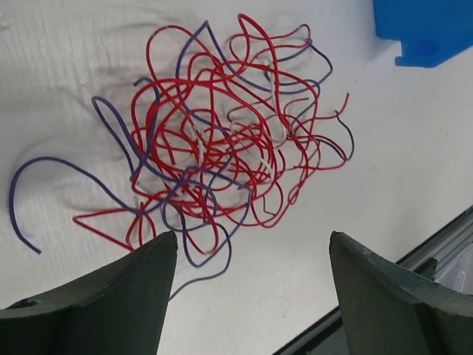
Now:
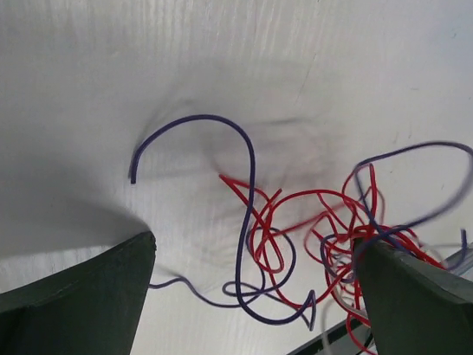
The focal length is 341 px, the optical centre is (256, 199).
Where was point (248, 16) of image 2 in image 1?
[98, 41]
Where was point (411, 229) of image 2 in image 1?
hidden
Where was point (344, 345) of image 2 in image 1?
[336, 345]
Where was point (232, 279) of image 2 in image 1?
hidden
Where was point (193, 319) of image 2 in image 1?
hidden
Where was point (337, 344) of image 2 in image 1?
[327, 344]
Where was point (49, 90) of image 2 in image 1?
out of view
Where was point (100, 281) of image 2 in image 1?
on the gripper
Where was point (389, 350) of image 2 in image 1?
on the gripper
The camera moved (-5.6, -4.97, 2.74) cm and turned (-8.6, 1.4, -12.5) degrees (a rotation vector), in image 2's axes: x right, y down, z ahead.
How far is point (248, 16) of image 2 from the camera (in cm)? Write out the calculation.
In image 1: (98, 41)
Lens distortion: small
Corrected for the turn = (98, 41) rotated by (8.6, -1.4, 12.5) degrees = (120, -65)
Parallax in x = 120 − 248 = -128 px
Pixels from centre = 120 − 256 = -136 px
Depth = (focal length × move right − pixels from centre × move ahead) ÷ parallax = (341 × (-5.6) − (-136) × 2.74) ÷ (-128) = (-1909.6 − (-372.64)) ÷ (-128) = -1536.96 ÷ (-128) = 12.0 cm
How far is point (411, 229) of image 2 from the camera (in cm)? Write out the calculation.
In image 1: hidden, so can't triangulate
Estimated depth ≈ 34.8 cm
